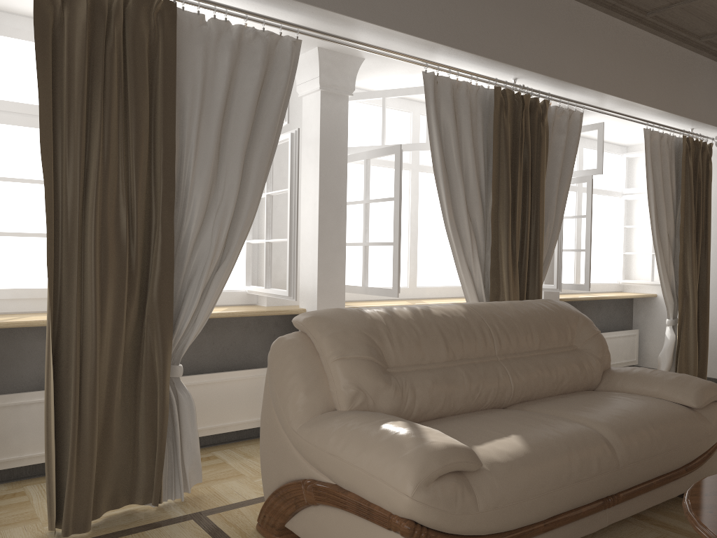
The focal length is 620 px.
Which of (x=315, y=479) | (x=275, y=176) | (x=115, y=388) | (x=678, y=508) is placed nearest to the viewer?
(x=315, y=479)

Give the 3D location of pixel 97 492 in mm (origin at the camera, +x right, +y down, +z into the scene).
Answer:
(-1076, 920, 2561)

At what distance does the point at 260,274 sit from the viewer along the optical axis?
3903 mm

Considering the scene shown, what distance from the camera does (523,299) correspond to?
4.11m

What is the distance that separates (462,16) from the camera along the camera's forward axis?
11.6ft

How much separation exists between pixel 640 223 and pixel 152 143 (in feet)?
17.0

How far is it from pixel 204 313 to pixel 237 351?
37.5 inches

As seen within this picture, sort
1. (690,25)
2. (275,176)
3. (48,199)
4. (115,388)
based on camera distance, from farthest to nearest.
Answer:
(690,25) → (275,176) → (115,388) → (48,199)

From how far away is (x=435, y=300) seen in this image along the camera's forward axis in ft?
15.1

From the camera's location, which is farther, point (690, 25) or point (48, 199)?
point (690, 25)

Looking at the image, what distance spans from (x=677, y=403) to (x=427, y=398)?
51.1 inches

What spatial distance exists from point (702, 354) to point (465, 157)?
324cm

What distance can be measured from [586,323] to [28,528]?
2792 mm

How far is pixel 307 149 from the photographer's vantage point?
12.2 ft

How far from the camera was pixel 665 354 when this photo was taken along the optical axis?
5365 millimetres

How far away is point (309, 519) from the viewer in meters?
2.23

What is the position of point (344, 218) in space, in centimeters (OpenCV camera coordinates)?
(-8, -31, 373)

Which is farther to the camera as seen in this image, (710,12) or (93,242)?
(710,12)

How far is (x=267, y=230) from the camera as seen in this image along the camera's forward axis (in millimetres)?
3566

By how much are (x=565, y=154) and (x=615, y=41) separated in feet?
2.86

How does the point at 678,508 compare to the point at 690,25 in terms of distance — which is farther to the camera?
the point at 690,25

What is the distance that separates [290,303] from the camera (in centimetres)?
394

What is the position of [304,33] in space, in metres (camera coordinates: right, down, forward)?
(-0.27, -1.17, 3.10)
